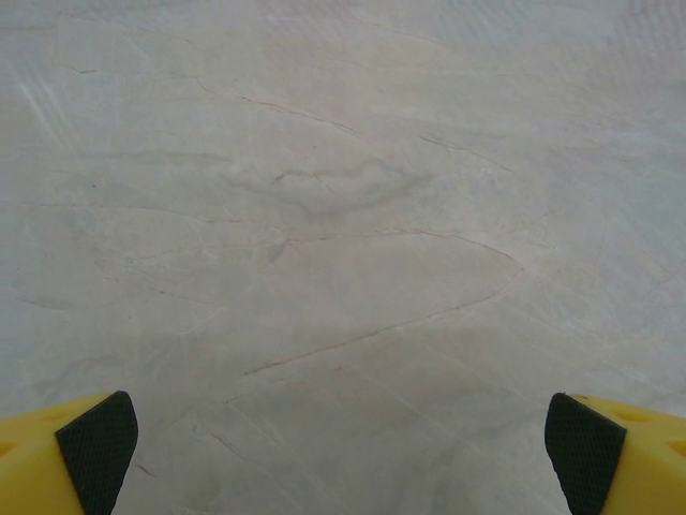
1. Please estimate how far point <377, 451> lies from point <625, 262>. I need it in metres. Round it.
0.13 m.
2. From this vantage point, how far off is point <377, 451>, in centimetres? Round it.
13 cm.
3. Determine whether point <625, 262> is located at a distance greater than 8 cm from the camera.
Yes.
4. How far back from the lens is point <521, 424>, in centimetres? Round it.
14 cm.
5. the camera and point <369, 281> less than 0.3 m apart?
Yes.
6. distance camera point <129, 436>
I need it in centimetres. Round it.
9 cm.
